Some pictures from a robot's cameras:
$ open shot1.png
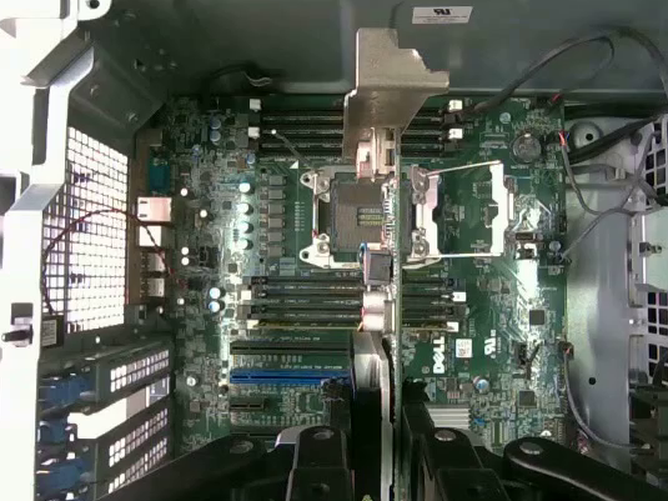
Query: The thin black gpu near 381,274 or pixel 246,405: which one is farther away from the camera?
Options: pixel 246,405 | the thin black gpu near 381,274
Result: pixel 246,405
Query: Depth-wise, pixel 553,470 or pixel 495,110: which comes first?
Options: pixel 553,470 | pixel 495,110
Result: pixel 553,470
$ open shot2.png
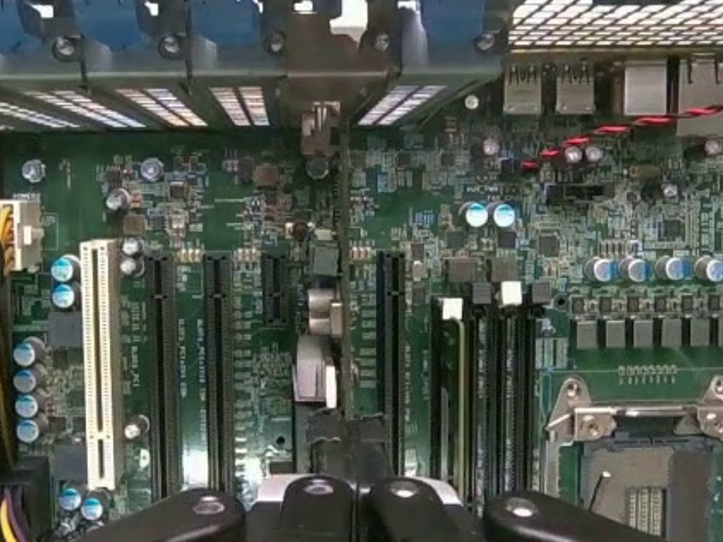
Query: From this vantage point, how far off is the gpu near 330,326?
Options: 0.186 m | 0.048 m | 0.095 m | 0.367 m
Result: 0.186 m
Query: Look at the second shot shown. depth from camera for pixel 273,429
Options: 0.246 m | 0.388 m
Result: 0.246 m
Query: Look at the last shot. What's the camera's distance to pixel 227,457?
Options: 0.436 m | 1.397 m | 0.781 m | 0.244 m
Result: 0.244 m
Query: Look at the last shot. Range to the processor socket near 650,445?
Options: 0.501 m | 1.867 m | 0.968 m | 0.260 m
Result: 0.260 m
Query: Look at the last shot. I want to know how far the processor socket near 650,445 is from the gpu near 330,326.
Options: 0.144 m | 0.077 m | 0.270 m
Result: 0.144 m
